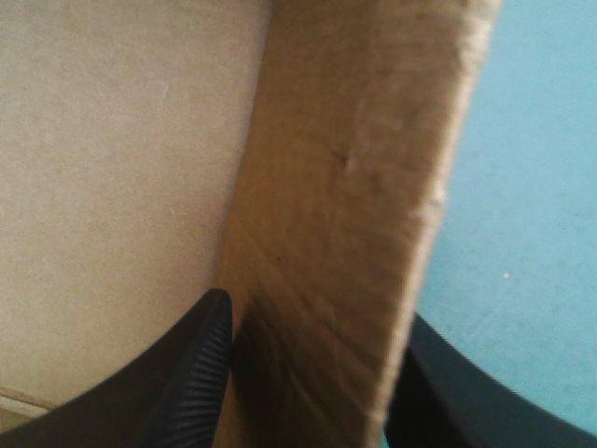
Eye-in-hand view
Which one is more distant from the lens: the spot at pixel [72, 332] or the spot at pixel [393, 287]?
a) the spot at pixel [72, 332] b) the spot at pixel [393, 287]
Answer:
a
How far is the spot at pixel [562, 343] from where the picture was taken?
a) 17.2 centimetres b) 8.8 centimetres
Answer:
a
Along the viewing direction, how far away is the spot at pixel [62, 110]?
a) 17.3 centimetres b) 35.6 centimetres c) 51.0 centimetres d) 24.8 centimetres
Answer:
a
What is the distance between the camera and the spot at pixel [558, 191]?
a) 10.2 centimetres b) 16.9 centimetres
Answer:
b
I need to know if the spot at pixel [535, 200] is closer than 20 centimetres to the camera.
a) Yes b) No
Answer:
a
How far does the spot at pixel [72, 332] sit from the spot at pixel [562, 343]?
a) 18.5 centimetres b) 127.4 centimetres c) 35.2 centimetres d) 66.9 centimetres
Answer:
a
